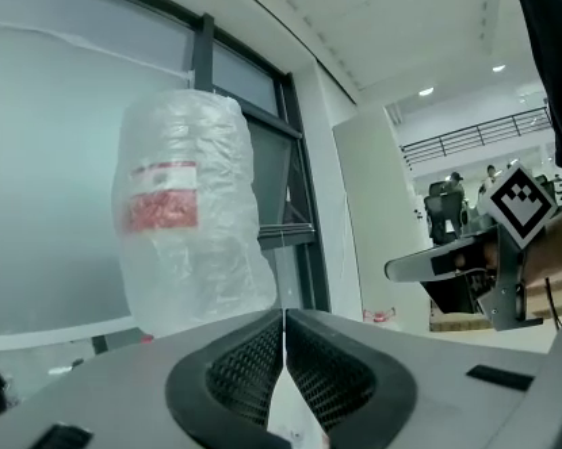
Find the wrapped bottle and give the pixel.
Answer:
[188,213]

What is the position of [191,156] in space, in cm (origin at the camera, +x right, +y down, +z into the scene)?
(-14.2, -10.8, 29.8)

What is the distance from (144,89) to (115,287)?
93.6 cm

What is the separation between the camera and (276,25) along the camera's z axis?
4.129 ft

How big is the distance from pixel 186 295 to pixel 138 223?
4.88 inches

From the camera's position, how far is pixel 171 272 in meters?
0.253

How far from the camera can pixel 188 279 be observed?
0.855 ft

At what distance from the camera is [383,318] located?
4.178 feet

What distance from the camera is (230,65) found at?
1374 mm

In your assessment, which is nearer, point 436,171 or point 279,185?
point 279,185

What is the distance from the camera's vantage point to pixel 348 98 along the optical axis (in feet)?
7.937

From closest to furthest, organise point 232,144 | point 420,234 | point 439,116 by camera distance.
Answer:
point 232,144 < point 420,234 < point 439,116

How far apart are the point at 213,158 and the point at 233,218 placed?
0.107m

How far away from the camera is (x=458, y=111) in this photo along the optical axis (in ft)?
14.045

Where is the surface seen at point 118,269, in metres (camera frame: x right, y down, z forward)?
(-0.631, 0.185, 0.667)

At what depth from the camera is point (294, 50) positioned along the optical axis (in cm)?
154.5

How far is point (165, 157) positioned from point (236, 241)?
0.570 feet

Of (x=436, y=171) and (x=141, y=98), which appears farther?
(x=436, y=171)
